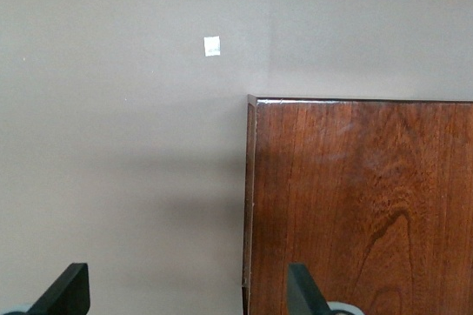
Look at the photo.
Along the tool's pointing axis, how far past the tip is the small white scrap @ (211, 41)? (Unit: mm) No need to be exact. about 397 millimeters
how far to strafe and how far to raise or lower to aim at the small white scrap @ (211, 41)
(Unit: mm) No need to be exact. 13 millimeters right / 195 millimeters up
